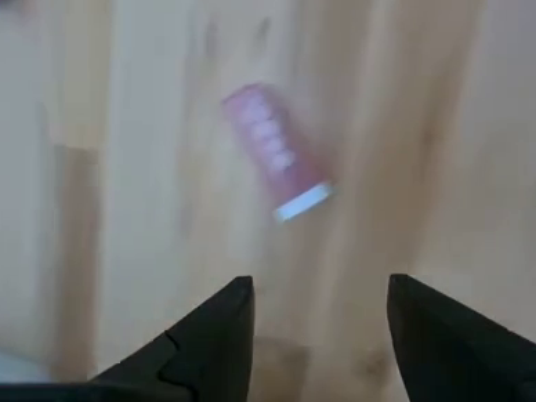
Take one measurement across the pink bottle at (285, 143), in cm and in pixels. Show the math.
True size ≈ 2.9 cm
Endpoints: (253, 160), (303, 134)
Size in pixels = √((303 - 253)² + (160 - 134)²) = 56 px
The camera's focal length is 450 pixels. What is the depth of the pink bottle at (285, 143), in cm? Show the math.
Depth = focal length × true size / size in pixels = 450 × 2.9 / 56 = 23.3 cm
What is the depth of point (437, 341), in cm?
7.9
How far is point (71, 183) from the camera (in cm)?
25.4
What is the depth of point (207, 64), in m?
0.22
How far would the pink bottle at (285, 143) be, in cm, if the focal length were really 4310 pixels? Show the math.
Depth = focal length × true size / size in pixels = 4310 × 2.9 / 56 = 223.2 cm
